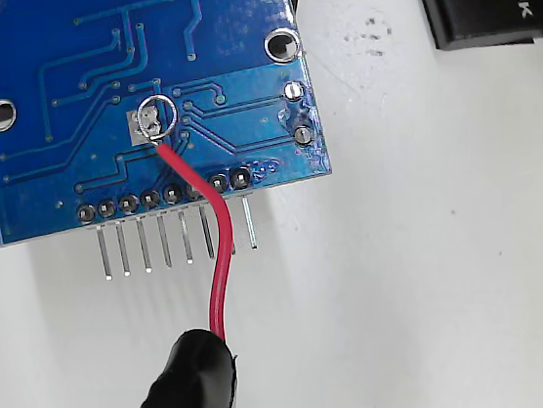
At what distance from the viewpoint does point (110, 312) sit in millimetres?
229

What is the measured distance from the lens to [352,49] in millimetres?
236

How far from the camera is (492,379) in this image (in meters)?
0.227

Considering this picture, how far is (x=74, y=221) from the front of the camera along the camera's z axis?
0.148 meters

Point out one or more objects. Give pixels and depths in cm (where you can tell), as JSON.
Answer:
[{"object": "circuit board", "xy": [127, 85], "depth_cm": 15.0}, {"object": "red wire", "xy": [222, 259]}, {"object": "sleeve", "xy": [189, 389]}, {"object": "ring terminal", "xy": [156, 116]}, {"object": "black box", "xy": [492, 1], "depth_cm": 22.2}]

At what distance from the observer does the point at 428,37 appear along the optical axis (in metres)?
0.236

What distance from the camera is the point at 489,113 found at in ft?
0.769

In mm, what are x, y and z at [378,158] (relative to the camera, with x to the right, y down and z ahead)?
(37, -16, 233)

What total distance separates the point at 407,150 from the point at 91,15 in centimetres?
12.6

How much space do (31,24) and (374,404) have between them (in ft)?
0.551

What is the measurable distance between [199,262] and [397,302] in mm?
70

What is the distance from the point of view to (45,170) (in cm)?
14.8

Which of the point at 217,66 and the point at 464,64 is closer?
the point at 217,66

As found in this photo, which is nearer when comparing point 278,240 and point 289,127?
point 289,127

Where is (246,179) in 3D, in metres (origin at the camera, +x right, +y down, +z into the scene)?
(-0.005, -0.005, 0.149)

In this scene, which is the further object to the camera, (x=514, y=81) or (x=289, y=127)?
(x=514, y=81)

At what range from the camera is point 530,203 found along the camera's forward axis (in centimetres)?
23.2

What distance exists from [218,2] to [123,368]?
0.446 feet
